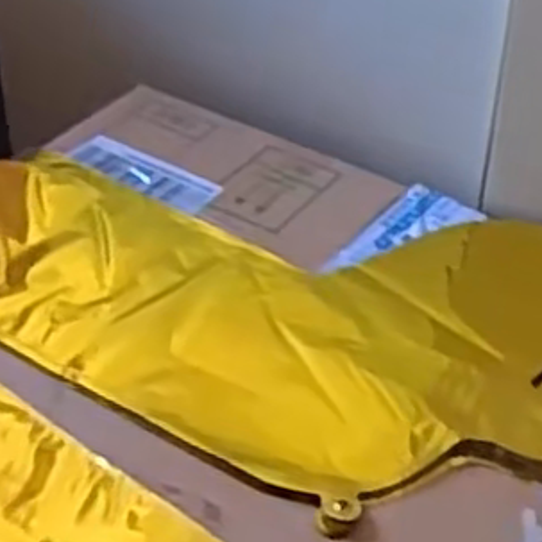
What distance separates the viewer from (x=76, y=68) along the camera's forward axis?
103.0 centimetres

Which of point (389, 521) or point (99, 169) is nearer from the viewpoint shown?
point (389, 521)

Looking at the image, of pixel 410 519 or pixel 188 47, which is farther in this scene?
pixel 188 47

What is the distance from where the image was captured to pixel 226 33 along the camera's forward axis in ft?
3.466

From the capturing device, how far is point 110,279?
61.7 cm

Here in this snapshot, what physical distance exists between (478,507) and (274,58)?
0.665 m

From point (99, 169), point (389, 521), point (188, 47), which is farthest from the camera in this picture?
point (188, 47)

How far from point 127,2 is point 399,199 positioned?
44.6 cm

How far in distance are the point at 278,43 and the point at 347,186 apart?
0.412 meters

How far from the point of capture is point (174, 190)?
0.684m

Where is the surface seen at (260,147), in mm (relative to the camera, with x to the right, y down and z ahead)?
(-7, -83, 737)

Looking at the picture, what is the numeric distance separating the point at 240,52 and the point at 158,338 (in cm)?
55.3

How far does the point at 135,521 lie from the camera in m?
0.485

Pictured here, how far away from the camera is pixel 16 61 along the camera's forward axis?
39.45 inches

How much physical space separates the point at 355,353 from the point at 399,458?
2.77 inches

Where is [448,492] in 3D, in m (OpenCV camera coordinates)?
(0.080, 0.099, 0.504)

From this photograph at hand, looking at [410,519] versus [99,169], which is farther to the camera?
[99,169]

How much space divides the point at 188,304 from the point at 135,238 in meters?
0.069

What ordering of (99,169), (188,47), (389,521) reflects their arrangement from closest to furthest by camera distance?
(389,521) → (99,169) → (188,47)

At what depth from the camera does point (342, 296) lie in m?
0.604

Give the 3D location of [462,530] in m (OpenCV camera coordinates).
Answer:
(0.084, 0.112, 0.490)

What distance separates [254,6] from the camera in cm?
104.7

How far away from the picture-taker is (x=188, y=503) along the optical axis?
1.624 ft
